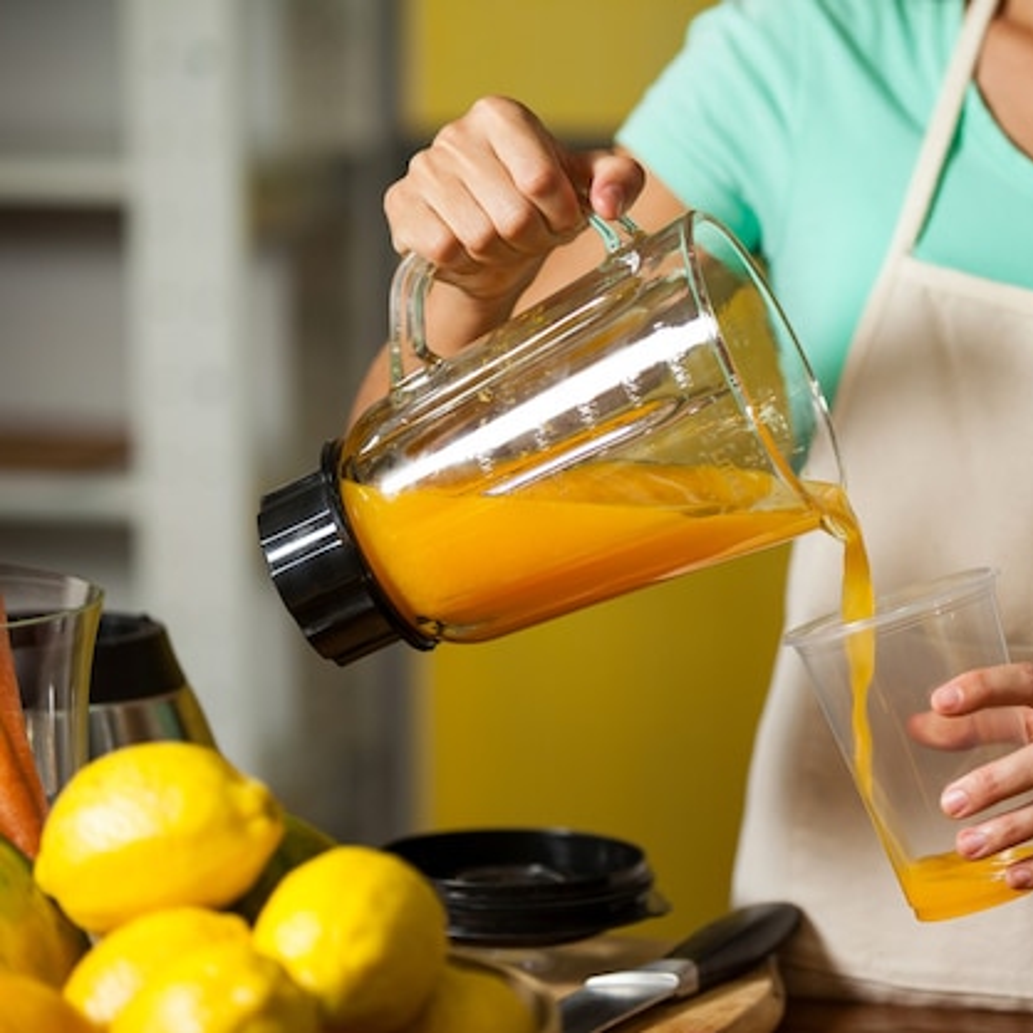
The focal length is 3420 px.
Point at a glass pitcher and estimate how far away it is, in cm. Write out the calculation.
Position in the image: (561, 452)
Opposite edges: (278, 585), (793, 343)
Size in the image = sqrt((793 - 278)^2 + (585 - 343)^2) = 569 px
Real size ≈ 23.3 cm
Distance from the camera = focal length * real size / size in the image = 3420 * 23.3 / 569 = 140.0 cm
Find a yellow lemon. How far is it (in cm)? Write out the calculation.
Position in the image: (154, 833)
Opposite edges: (35, 865), (278, 803)
Size in the image = sqrt((278 - 35)^2 + (865 - 803)^2) = 251 px
Real size ≈ 8.6 cm
Distance from the camera = focal length * real size / size in the image = 3420 * 8.6 / 251 = 117.2 cm
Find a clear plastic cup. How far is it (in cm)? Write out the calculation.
Position in the image: (917, 736)
Opposite edges: (895, 593), (950, 917)
Size in the image = sqrt((950 - 895)^2 + (917 - 593)^2) = 329 px
Real size ≈ 13.4 cm
Distance from the camera = focal length * real size / size in the image = 3420 * 13.4 / 329 = 139.3 cm
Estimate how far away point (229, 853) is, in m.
1.165
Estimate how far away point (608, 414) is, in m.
1.384
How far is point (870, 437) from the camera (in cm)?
173.1
